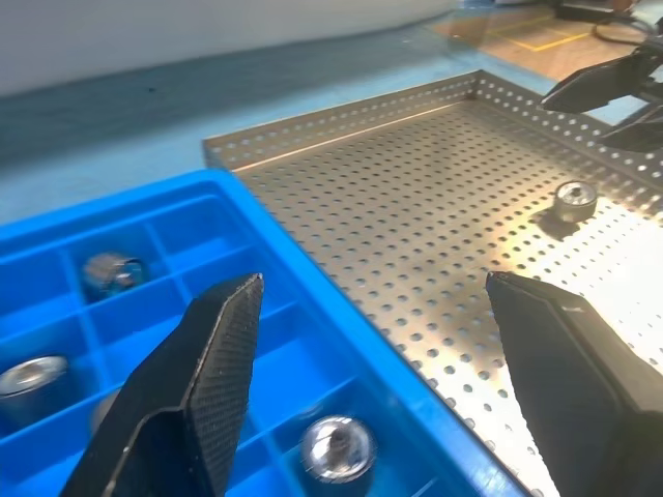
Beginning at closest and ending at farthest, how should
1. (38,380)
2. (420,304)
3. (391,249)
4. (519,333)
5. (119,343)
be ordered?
1. (519,333)
2. (38,380)
3. (119,343)
4. (420,304)
5. (391,249)

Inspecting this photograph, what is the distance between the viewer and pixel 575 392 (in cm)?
6.9

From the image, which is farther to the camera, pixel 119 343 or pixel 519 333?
pixel 119 343

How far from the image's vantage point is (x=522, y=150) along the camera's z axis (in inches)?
17.83

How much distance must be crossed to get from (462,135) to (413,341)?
304mm

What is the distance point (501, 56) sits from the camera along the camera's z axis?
68.4 cm

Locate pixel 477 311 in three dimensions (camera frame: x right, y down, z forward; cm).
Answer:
(9.7, 4.1, 27.7)

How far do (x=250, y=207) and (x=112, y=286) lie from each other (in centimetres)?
9.6

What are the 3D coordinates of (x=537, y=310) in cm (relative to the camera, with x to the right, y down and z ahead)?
(4.1, 1.2, 8.1)

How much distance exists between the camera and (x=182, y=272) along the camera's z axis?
0.244m

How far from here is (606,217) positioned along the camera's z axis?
365 millimetres

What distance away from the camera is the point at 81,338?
22.3 centimetres

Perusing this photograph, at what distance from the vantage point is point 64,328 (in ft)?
0.711

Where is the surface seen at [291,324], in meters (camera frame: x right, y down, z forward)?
(-0.024, 0.043, 0.236)

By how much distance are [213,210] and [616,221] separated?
347mm

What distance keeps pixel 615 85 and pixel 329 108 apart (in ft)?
0.803

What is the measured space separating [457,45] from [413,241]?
0.546 meters

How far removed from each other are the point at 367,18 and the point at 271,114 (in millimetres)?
366

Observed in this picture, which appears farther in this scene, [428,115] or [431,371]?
[428,115]

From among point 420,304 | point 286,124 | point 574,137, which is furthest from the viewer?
point 574,137

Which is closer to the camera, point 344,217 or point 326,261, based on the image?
point 326,261

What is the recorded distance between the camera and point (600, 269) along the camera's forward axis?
0.314 metres

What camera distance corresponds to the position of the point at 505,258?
0.321 metres
